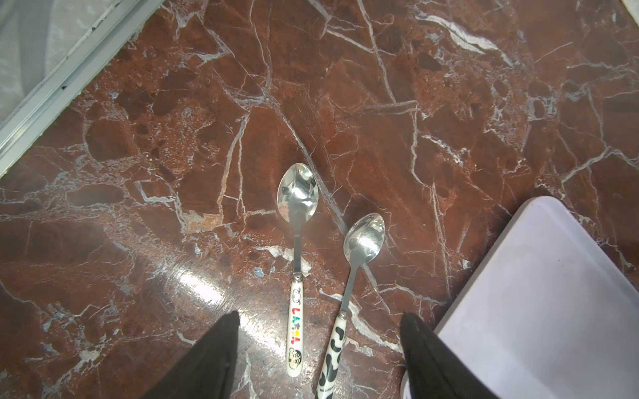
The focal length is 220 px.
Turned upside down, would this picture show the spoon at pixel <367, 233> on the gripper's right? no
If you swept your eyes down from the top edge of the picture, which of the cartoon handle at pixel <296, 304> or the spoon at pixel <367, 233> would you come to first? the spoon
